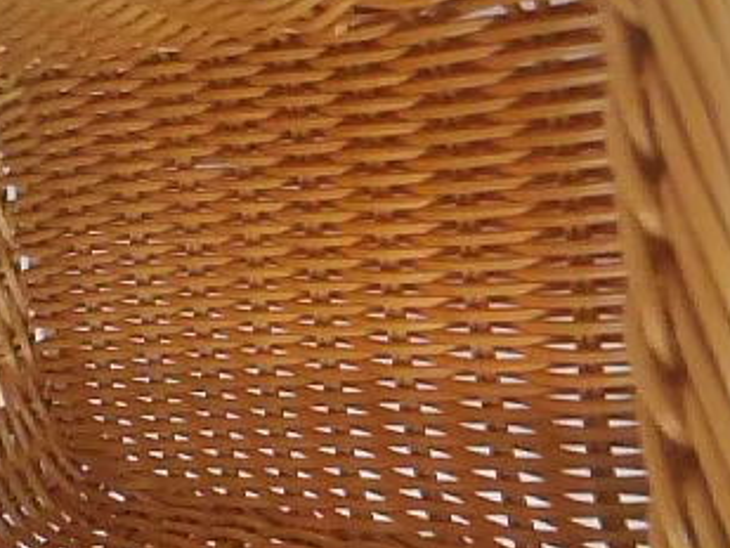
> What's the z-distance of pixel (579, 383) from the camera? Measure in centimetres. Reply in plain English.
Depth: 30.1 centimetres.
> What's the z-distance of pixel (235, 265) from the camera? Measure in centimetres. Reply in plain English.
Depth: 36.7 centimetres.
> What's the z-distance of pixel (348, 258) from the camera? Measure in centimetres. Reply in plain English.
Depth: 34.2 centimetres.
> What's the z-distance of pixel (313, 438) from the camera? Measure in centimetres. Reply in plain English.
Depth: 35.4 centimetres.
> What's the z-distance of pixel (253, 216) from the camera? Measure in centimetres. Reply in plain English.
Depth: 36.1 centimetres.
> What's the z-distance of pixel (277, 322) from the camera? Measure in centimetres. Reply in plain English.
Depth: 35.9 centimetres.
